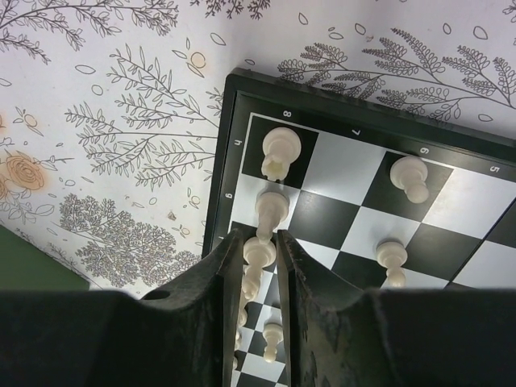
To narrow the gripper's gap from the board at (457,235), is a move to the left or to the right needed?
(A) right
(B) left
A
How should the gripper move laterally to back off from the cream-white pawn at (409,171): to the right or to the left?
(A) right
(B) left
B
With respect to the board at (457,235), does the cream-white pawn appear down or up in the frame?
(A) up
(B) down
A
